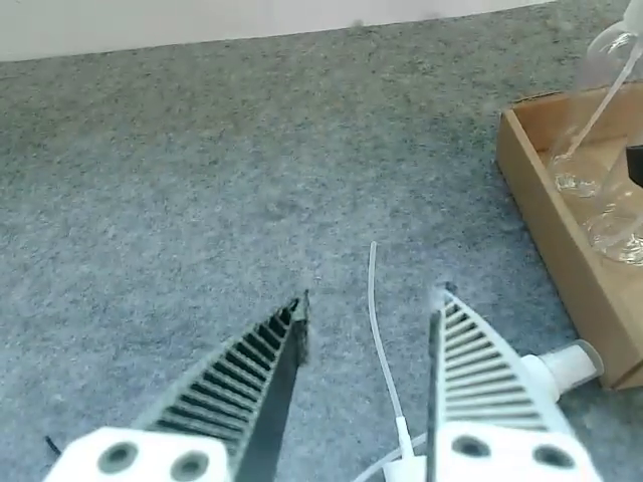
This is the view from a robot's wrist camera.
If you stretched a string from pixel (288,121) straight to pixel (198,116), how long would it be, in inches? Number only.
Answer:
3.0
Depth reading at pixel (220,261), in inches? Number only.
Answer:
10.9
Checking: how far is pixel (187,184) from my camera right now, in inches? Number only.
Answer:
12.5
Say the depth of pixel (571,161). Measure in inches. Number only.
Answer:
11.0
